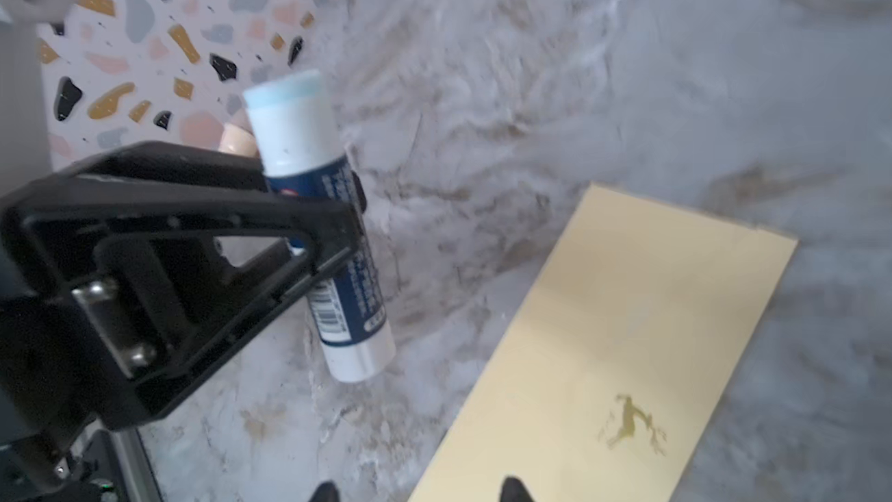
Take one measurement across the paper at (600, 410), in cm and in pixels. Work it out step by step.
Real size ≈ 10.8 cm
Edges: (493, 355), (689, 456)
Size in the image = √((689 − 493)² + (456 − 355)²) = 220 px
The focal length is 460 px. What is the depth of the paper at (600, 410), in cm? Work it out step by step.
Distance from the camera = focal length × real size ÷ size in the image = 460 × 10.8 ÷ 220 = 22.6 cm
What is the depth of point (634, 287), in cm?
25.0
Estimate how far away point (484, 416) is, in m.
0.268
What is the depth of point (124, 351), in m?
0.127
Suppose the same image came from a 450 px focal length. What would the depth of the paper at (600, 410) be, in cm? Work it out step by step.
Distance from the camera = focal length × real size ÷ size in the image = 450 × 10.8 ÷ 220 = 22.1 cm
